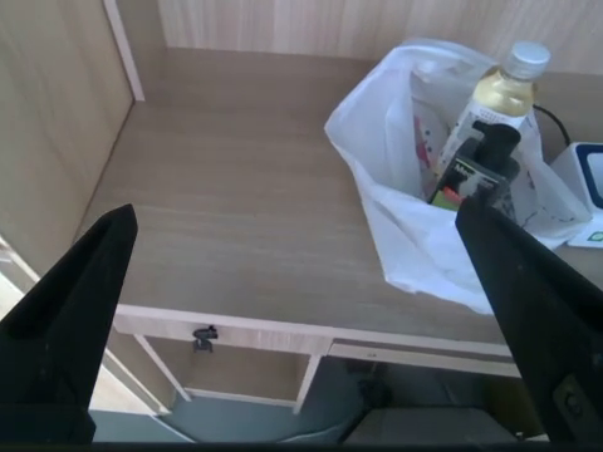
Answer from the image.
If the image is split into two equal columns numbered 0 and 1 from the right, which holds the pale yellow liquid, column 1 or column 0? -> Column 0
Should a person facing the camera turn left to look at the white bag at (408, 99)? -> Yes
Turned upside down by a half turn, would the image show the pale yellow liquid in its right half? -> No
